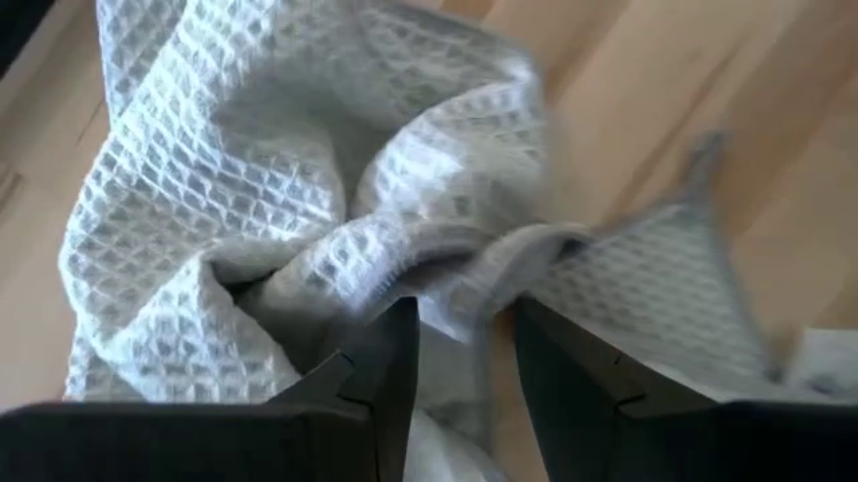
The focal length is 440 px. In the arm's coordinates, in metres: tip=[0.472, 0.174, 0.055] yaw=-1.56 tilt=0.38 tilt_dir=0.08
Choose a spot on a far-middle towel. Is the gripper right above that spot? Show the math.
Far-middle towel: at (268, 201)
Spot straight below the gripper: (471, 319)
Error right in the image: about -0.065 m
Error up in the image: about 0.035 m
Image right, in the arm's axes = (cos(yaw), sin(yaw)) = (cos(-1.56), sin(-1.56)) = (0.011, -1.000)
Image up, in the arm's axes = (-sin(yaw), cos(yaw)) = (1.000, 0.011)
Move = error right * image right + error up * image up = -0.065 * (0.011, -1.000) + 0.035 * (1.000, 0.011) = (0.034, 0.065) m
Goal = tip + move = (0.472, 0.174) + (0.034, 0.065) = (0.506, 0.239) m
Length of the move = sqrt(0.034^2 + 0.065^2) = 0.073 m
Lined up (within 0.02 m)? 0.073 >= 0.02, so no
